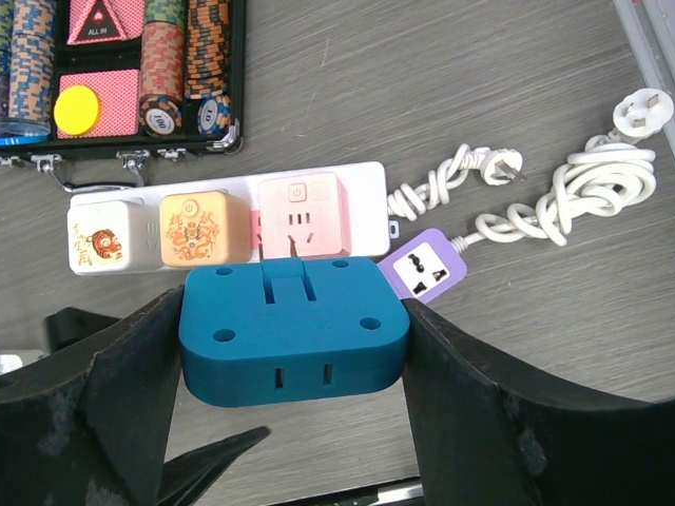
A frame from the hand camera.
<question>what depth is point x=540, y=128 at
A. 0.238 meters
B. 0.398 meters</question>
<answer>B.</answer>
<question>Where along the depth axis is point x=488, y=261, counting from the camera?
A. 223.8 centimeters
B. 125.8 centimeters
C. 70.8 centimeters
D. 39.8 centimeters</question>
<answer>D.</answer>
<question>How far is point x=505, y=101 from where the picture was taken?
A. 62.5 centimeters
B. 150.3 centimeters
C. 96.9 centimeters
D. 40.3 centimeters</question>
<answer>D.</answer>
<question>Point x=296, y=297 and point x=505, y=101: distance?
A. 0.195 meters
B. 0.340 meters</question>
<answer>B.</answer>
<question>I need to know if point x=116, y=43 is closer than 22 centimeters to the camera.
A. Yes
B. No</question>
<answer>B.</answer>
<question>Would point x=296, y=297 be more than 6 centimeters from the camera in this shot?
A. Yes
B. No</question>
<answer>A.</answer>
